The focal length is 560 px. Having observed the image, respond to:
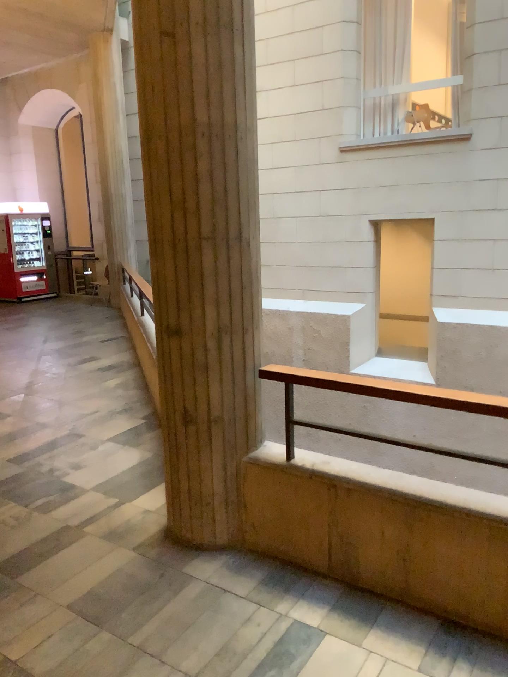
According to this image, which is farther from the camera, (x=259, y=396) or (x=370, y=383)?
(x=259, y=396)

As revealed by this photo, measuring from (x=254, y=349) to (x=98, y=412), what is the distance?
98.1 inches

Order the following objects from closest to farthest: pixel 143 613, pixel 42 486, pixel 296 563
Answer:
1. pixel 143 613
2. pixel 296 563
3. pixel 42 486

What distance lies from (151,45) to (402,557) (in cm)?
240

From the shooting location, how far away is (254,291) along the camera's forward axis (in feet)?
8.81

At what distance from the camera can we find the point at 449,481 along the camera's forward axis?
2.36m

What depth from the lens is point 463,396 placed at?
2.13 meters

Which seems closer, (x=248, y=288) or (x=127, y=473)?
(x=248, y=288)

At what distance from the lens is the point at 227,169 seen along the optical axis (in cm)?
244

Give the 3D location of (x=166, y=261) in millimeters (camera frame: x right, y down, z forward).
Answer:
(-385, -310, 2508)

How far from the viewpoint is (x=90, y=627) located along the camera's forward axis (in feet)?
7.46

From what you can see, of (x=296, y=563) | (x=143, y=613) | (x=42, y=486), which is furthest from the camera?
(x=42, y=486)

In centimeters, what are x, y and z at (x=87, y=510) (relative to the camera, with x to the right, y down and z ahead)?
(-94, 102, 319)

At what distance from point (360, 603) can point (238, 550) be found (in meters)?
0.67

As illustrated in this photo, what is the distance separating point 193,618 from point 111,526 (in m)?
0.89

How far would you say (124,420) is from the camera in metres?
4.57

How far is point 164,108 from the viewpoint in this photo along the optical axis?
2.38 meters

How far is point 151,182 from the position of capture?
250cm

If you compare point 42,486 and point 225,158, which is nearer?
point 225,158

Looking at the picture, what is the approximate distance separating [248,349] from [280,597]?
43.5 inches

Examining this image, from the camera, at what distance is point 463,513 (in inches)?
85.7

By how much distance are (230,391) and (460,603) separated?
1.30m

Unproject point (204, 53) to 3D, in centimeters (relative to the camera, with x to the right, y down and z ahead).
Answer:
(-20, -116, 233)
